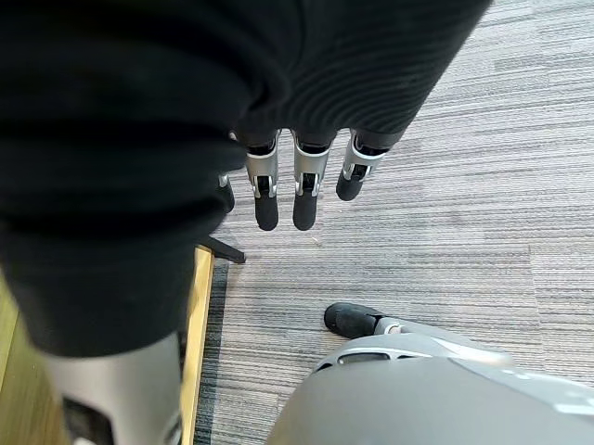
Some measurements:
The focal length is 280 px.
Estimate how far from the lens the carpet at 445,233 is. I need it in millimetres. about 524mm
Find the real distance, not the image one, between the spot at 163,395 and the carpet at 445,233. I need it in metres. about 0.564m
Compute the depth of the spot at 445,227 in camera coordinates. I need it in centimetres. about 52.7cm
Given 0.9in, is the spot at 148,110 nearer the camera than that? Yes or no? no
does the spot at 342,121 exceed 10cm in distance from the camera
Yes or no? no
